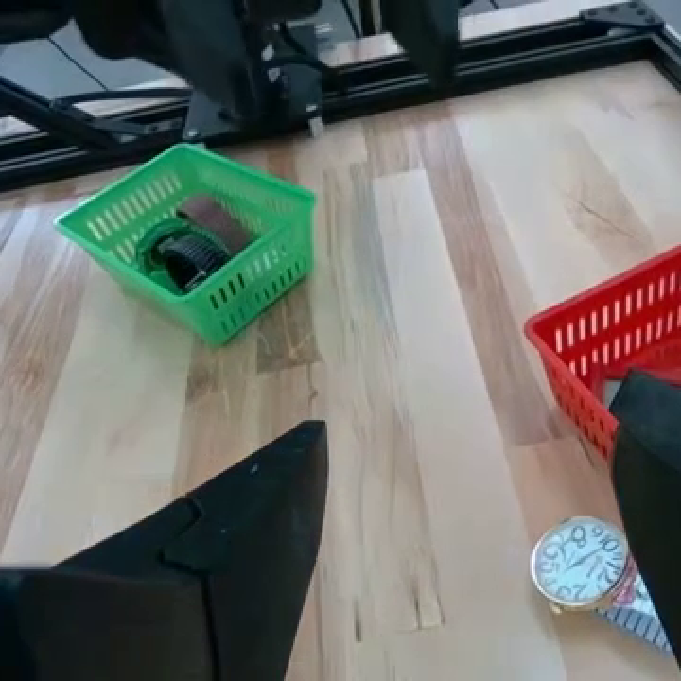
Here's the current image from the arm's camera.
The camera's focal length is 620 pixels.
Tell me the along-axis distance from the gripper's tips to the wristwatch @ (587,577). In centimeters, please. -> About 9.7 cm along the axis.
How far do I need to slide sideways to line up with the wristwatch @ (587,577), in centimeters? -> Probably 5.8 cm to the right.
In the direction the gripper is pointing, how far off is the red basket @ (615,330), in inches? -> Close to 8.2 in.
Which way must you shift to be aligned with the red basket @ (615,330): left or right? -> From what I can see, right.
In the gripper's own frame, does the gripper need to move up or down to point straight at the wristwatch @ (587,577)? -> For pointing at the wristwatch @ (587,577), the required vertical shift in the gripper's frame is down.
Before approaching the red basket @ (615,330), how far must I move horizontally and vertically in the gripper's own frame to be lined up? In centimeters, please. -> Go 9.5 cm to the right and 5.1 cm down.
